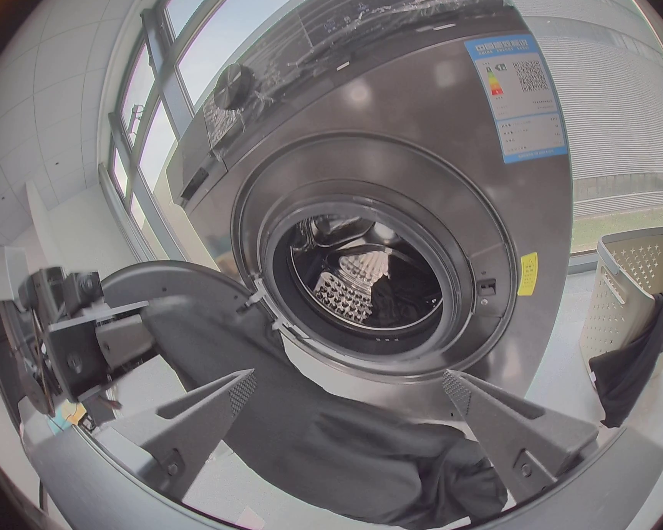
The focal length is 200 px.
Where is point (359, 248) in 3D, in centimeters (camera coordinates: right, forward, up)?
(8.3, 59.0, 4.9)

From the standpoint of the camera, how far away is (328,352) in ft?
1.406

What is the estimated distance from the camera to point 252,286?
15.93 inches

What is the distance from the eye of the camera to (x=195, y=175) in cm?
28.2

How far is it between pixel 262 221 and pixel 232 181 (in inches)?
2.91

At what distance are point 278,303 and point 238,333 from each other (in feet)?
0.323

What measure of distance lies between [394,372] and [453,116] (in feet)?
1.368

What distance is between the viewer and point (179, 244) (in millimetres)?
1939

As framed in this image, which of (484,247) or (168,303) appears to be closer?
(484,247)

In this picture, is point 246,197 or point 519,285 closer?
point 519,285

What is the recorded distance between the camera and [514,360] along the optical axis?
21.4 cm

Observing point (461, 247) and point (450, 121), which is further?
point (461, 247)

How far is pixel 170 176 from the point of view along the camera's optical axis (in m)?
0.329

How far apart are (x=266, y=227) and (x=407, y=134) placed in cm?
22.9

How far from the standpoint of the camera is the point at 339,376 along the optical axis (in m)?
0.461

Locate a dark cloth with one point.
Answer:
[635, 354]

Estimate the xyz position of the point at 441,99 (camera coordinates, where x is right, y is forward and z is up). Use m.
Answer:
(0.087, 0.120, 0.137)

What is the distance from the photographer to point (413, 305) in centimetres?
44.6
